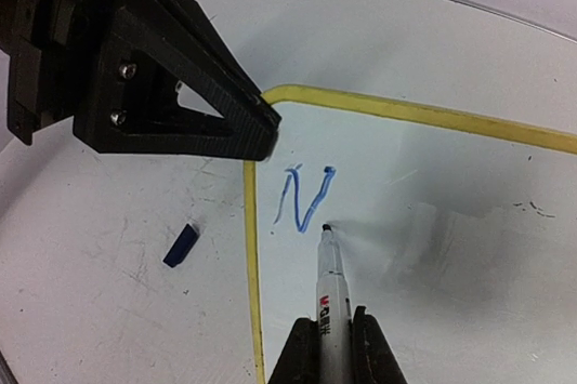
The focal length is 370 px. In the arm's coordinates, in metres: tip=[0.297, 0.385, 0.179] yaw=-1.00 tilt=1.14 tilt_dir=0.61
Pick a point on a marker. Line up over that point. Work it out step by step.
Marker: pixel (331, 287)
Spot straight below the gripper: (362, 377)
Gap right in the picture: about -0.002 m
Gap up in the picture: about 0.015 m
Picture right, in the arm's axes = (cos(yaw), sin(yaw)) = (cos(-1.00), sin(-1.00)) = (0.540, -0.841)
Picture up, in the arm's axes = (-sin(yaw), cos(yaw)) = (0.841, 0.540)
Move = gap right * picture right + gap up * picture up = -0.002 * (0.540, -0.841) + 0.015 * (0.841, 0.540) = (0.012, 0.010) m
Target = tip + move = (0.297, 0.385) + (0.012, 0.010) = (0.309, 0.395) m
Length of the move = sqrt(0.012^2 + 0.010^2) = 0.016 m
Already lined up (within 0.02 m)? 0.016 < 0.02, so yes
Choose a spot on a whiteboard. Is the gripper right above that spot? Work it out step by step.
Whiteboard: pixel (514, 243)
Spot straight below the gripper: (362, 377)
Gap right in the picture: about 0.062 m
Gap up in the picture: about 0.029 m
Picture right, in the arm's axes = (cos(yaw), sin(yaw)) = (cos(-1.00), sin(-1.00)) = (0.540, -0.841)
Picture up, in the arm's axes = (-sin(yaw), cos(yaw)) = (0.841, 0.540)
Move = gap right * picture right + gap up * picture up = 0.062 * (0.540, -0.841) + 0.029 * (0.841, 0.540) = (0.058, -0.036) m
Target = tip + move = (0.297, 0.385) + (0.058, -0.036) = (0.355, 0.349) m
Length of the move = sqrt(0.058^2 + (-0.036)^2) = 0.068 m
Lined up (within 0.02 m)? 0.068 >= 0.02, so no
